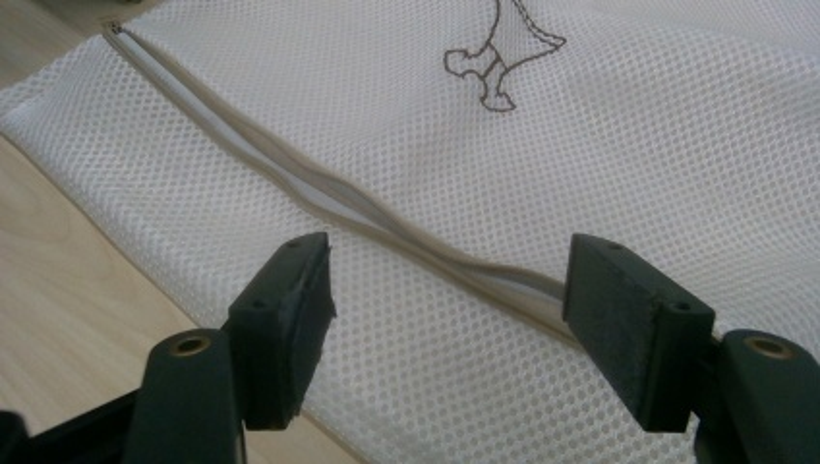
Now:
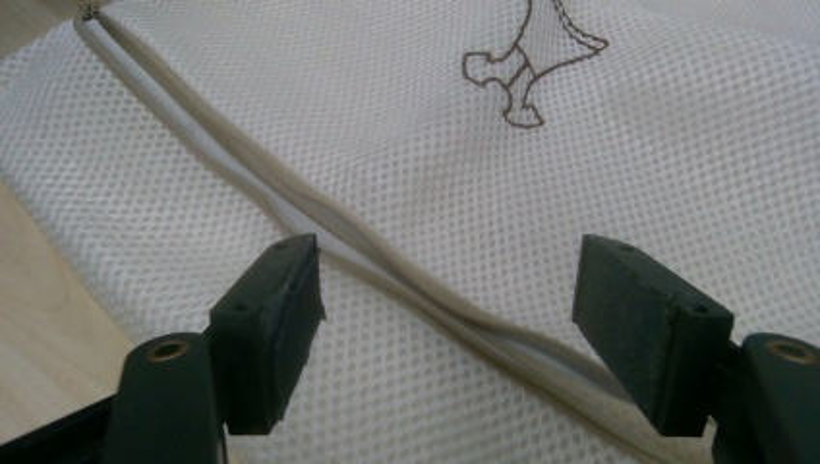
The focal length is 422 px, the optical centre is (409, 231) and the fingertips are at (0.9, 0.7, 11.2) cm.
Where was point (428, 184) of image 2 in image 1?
[421, 159]
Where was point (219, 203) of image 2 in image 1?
[241, 183]
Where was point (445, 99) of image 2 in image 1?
[431, 89]
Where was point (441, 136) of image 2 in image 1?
[430, 119]
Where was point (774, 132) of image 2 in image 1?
[714, 110]
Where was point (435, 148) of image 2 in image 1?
[425, 129]
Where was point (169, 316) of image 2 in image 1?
[207, 272]
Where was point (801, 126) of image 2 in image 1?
[734, 104]
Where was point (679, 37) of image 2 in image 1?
[623, 32]
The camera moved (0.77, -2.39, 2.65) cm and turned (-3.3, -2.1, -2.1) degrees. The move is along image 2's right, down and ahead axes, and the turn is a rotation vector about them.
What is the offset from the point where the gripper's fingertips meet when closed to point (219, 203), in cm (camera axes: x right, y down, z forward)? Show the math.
In image 1: (241, 183)
Lens distortion: small
Corrected for the turn = (241, 183) rotated by (3.3, 2.1, 2.1) degrees = (260, 153)
Parallax in y = 153 - 203 = -50 px
Pixels from centre = 153 - 231 = -78 px
Depth = (focal length * move down - pixels from centre * move ahead) / parallax = (422 * (-2.39) - (-78) * 2.65) / (-50) = (-1008.58 - (-206.7)) / (-50) = -801.88 / (-50) = 16.0 cm
Right of the camera = (x - centre x) * depth / focal length = (219 - 409) * 16.0 / 422 = -7.2 cm
Down from the camera = (y - centre y) * depth / focal length = (203 - 231) * 16.0 / 422 = -1.1 cm
From the fingertips = (right, down, depth) - fingertips = (-7.2, -1.1, 16.0) - (0.9, 0.7, 11.2) = (-8.1, -1.8, 4.8) cm
Between the fingers? no
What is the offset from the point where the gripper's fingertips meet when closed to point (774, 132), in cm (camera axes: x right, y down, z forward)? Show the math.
In image 1: (714, 110)
Lens distortion: small
Corrected for the turn = (714, 110) rotated by (3.3, 2.1, 2.1) degrees = (749, 92)
Parallax in y = 92 - 132 = -40 px
Pixels from centre = 92 - 231 = -139 px
Depth = (focal length * move down - pixels from centre * move ahead) / parallax = (422 * (-2.39) - (-139) * 2.65) / (-40) = (-1008.58 - (-368.35)) / (-40) = -640.23 / (-40) = 16.0 cm
Right of the camera ≈ 14.0 cm
Down from the camera ≈ -3.8 cm
From the fingertips = (right, down, depth) - fingertips = (14.0, -3.8, 16.0) - (0.9, 0.7, 11.2) = (13.1, -4.5, 4.8) cm
Between the fingers? no
